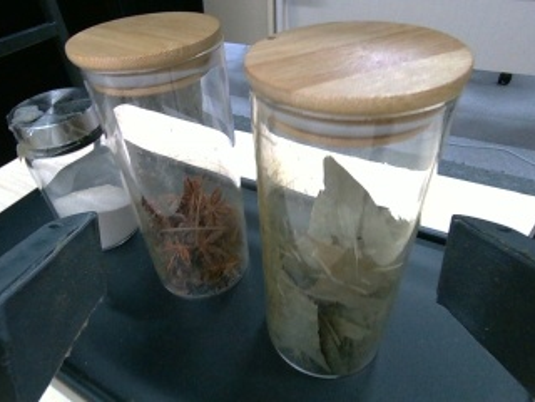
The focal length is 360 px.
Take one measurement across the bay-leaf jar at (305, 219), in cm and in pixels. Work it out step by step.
Actual span ≈ 15.4 cm
Edge pixels: (269, 329), (372, 22)
Span in the image = √((372 - 269)² + (329 - 22)²) = 324 px
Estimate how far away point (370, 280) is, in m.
0.143
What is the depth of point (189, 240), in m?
0.204
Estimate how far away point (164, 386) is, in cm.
19.6
